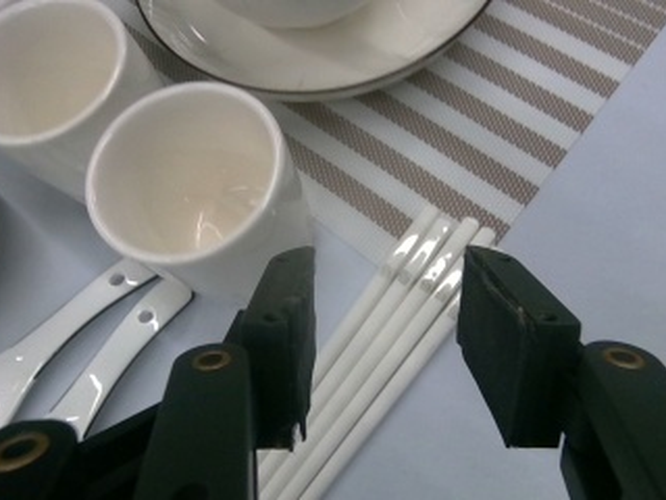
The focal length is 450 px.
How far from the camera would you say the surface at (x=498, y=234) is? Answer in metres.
0.191
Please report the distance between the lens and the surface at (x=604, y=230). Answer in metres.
0.186
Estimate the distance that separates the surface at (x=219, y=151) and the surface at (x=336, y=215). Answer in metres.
0.058
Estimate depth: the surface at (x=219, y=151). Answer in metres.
0.171
